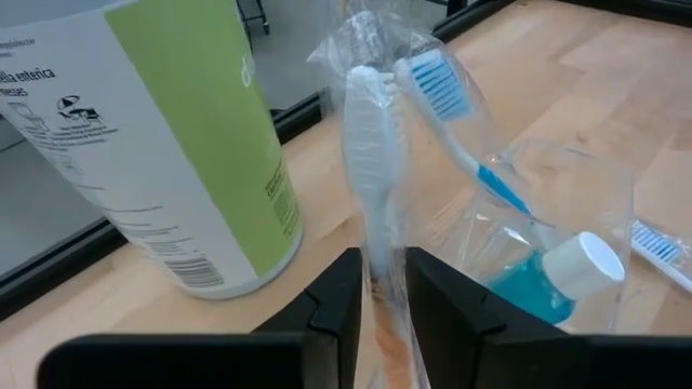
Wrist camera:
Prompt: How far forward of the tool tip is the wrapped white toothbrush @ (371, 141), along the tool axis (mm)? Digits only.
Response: 7

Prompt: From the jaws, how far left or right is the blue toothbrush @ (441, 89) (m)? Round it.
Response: right by 0.02

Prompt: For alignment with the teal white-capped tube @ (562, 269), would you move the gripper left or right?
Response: right

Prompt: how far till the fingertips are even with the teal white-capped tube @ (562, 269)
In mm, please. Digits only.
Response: 28

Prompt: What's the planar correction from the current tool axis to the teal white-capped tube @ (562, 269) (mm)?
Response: right by 78 and down by 21

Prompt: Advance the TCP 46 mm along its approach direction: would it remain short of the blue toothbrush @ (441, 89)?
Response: no

